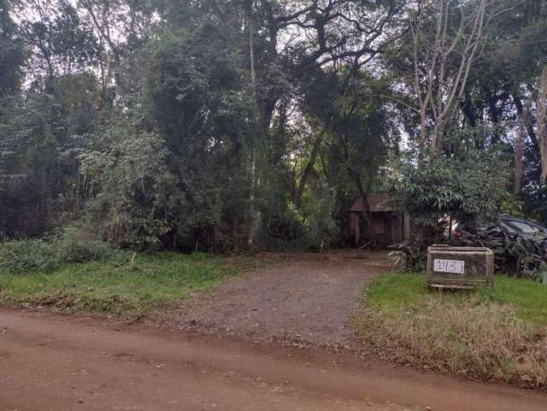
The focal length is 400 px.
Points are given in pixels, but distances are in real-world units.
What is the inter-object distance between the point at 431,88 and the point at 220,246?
7.67 m

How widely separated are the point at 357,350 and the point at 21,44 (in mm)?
16317

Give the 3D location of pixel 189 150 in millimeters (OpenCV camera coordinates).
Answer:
(-2383, -1561, 11453)

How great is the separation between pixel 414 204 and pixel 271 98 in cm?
687

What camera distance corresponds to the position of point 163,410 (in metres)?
3.46

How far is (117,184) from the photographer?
10.7m

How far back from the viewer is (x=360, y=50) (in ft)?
52.9

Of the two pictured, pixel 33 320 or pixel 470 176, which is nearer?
pixel 33 320

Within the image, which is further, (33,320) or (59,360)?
(33,320)

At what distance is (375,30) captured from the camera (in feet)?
49.5

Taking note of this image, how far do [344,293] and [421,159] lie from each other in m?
4.26

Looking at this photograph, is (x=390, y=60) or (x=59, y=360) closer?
(x=59, y=360)

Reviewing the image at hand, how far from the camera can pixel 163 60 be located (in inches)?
413

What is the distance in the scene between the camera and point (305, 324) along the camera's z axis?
606 centimetres

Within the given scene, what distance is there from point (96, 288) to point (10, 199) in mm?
8460

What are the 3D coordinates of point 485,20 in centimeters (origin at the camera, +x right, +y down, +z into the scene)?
(671, -581, 1277)

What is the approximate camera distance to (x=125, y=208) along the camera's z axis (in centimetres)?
1059

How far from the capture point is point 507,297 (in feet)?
21.5

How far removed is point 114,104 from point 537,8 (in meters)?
14.4

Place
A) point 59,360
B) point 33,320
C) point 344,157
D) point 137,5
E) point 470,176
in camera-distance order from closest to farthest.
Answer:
1. point 59,360
2. point 33,320
3. point 470,176
4. point 137,5
5. point 344,157

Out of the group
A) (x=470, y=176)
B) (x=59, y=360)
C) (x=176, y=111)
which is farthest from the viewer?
(x=176, y=111)

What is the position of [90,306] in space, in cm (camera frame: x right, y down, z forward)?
(-314, 172, 693)

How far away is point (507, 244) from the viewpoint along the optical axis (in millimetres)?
9188
